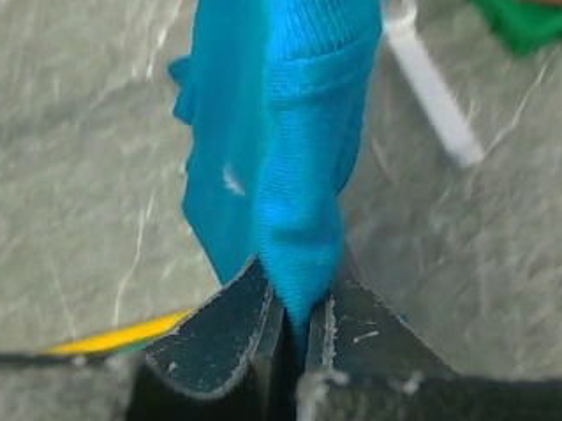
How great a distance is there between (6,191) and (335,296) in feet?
2.083

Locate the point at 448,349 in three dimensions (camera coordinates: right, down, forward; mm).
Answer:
(142, 117, 585)

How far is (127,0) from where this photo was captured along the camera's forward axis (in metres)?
0.750

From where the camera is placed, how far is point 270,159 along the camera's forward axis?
10.6 cm

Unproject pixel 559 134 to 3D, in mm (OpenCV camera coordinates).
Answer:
(272, -74, 648)

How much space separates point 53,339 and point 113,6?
0.356 metres

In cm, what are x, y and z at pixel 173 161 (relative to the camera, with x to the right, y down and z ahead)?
(-10.2, -4.9, 67.3)

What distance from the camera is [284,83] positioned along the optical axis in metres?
0.099

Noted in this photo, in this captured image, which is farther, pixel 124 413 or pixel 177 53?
pixel 177 53

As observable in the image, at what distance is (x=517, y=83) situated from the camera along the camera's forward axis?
26.50 inches

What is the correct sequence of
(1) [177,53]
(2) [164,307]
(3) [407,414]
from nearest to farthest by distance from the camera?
(3) [407,414], (2) [164,307], (1) [177,53]

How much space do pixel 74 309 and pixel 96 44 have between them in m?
0.281

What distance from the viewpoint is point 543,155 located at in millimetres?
641

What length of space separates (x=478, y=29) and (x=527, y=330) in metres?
0.316

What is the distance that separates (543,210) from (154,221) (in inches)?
14.18

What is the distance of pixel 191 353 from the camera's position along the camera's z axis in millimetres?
82

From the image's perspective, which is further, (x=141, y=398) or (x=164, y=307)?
(x=164, y=307)

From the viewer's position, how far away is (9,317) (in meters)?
0.631

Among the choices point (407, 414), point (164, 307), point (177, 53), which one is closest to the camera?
point (407, 414)

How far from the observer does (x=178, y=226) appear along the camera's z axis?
0.647m

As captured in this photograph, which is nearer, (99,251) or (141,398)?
(141,398)

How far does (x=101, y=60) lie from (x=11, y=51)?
9.8 centimetres

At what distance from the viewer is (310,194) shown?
10.4cm
